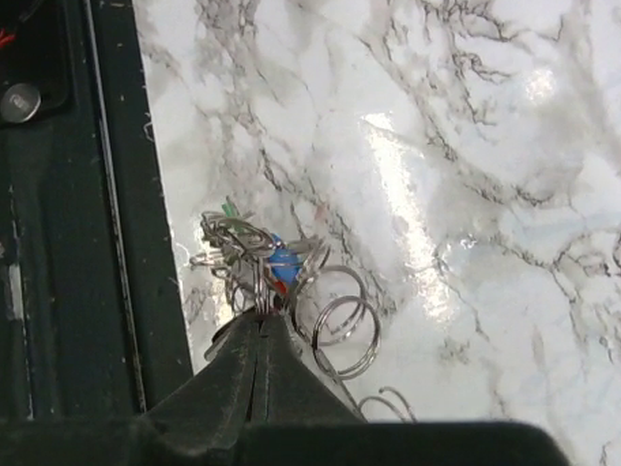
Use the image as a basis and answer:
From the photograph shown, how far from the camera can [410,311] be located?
289 millimetres

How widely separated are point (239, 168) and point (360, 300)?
10.9cm

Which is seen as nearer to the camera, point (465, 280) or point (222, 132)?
point (465, 280)

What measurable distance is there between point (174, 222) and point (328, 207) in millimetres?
94

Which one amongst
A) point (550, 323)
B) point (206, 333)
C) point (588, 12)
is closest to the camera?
point (550, 323)

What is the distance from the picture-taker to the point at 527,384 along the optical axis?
0.27 meters

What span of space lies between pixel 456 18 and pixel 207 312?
9.17 inches

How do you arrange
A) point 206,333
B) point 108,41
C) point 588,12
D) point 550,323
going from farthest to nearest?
point 108,41 > point 588,12 > point 206,333 > point 550,323

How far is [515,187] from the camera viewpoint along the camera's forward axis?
301 millimetres

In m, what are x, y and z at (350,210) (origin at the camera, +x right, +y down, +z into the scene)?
(0.023, -0.013, 0.310)

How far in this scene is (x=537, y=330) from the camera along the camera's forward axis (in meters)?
0.28

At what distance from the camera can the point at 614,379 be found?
0.27 meters

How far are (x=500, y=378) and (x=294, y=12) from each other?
0.26m

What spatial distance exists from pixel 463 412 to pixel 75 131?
294mm

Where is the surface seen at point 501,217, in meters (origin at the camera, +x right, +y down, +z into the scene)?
(0.104, -0.008, 0.297)

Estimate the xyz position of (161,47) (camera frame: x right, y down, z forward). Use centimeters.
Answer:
(-10.1, -12.5, 36.0)

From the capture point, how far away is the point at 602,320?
27.5cm

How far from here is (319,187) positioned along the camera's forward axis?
0.32 meters

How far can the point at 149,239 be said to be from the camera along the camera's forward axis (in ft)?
1.06

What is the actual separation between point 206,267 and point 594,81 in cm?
24.6

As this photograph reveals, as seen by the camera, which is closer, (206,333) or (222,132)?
(206,333)

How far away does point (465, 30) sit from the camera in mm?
333
